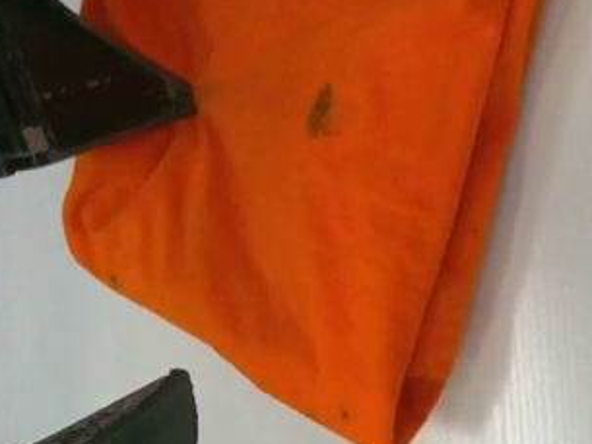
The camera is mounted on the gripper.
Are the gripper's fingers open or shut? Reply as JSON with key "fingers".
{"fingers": "open"}
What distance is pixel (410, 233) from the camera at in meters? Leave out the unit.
0.282
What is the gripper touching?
orange cloth
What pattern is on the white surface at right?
faint, fine parallel lines
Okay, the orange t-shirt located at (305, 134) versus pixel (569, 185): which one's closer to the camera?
pixel (569, 185)
